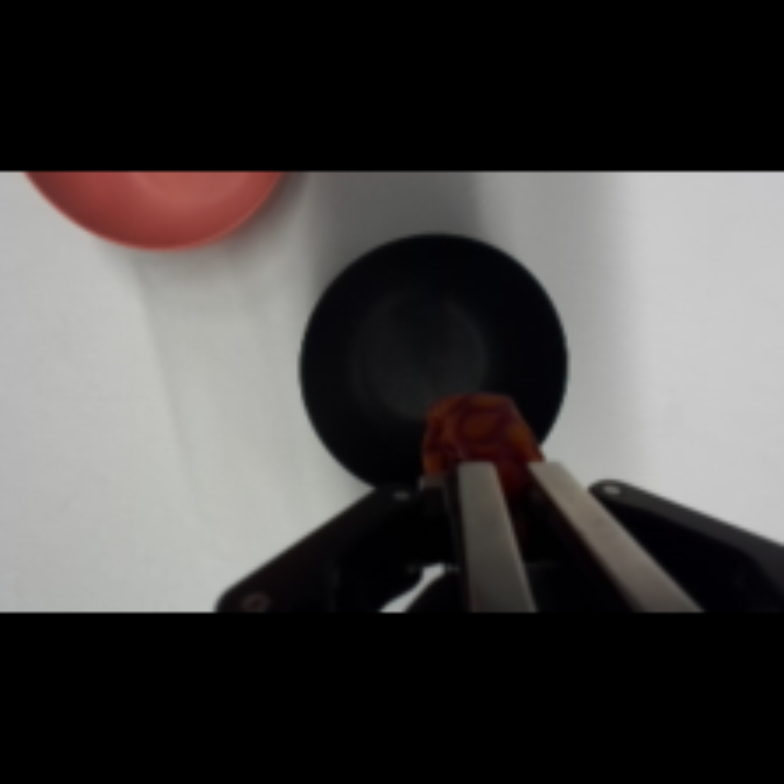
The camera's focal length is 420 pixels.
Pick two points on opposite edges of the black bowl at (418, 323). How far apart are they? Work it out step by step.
Actual size ≈ 17.3 cm
Edges: (306, 393), (556, 312)
Apparent size = √((556 - 306)² + (393 - 312)²) = 263 px
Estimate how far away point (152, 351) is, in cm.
32.8
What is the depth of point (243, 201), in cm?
30.5
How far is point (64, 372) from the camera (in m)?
0.328
